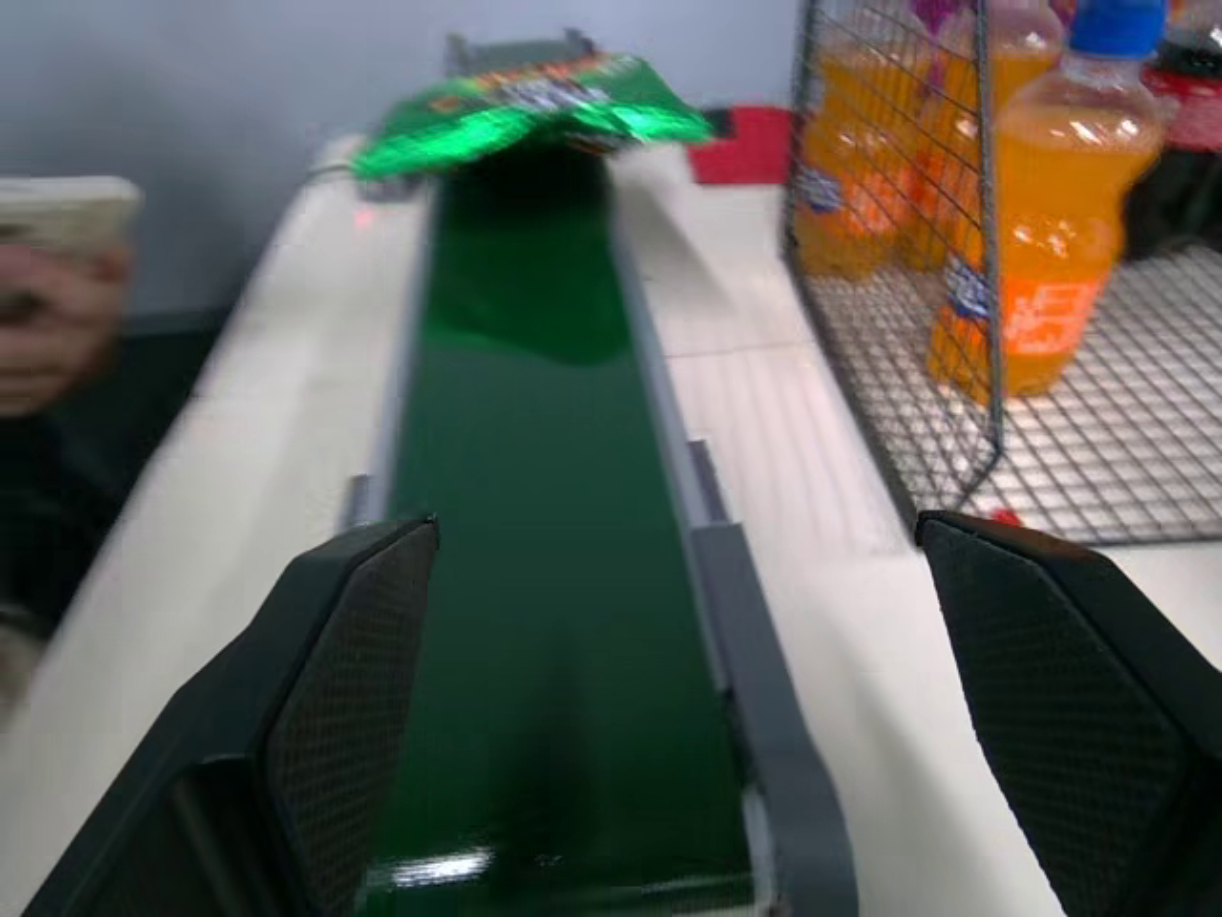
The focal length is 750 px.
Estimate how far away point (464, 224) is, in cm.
35.0
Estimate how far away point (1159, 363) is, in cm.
37.0
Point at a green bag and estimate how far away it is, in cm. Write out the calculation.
Pixel: (596, 100)
Edges: (382, 128), (674, 94)
Span in the image = √((674 − 382)² + (128 − 94)²) = 294 px
True span ≈ 14.4 cm
Depth = focal length × true span / span in the image = 750 × 14.4 / 294 = 36.7 cm
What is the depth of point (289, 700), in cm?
6.2
